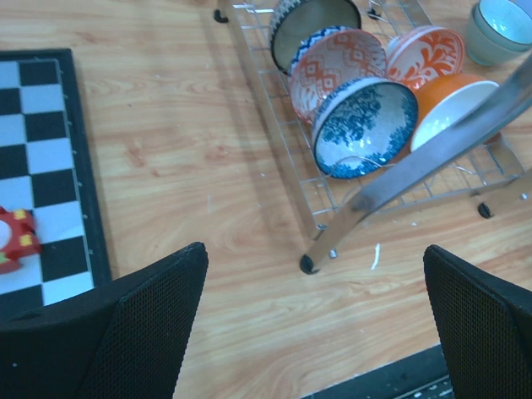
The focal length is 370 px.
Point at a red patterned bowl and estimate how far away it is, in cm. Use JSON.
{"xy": [344, 58], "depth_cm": 39.3}
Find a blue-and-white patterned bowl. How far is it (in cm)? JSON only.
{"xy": [367, 116], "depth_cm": 41.2}
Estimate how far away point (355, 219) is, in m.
0.282
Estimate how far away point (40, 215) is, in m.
0.323
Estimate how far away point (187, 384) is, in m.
0.315
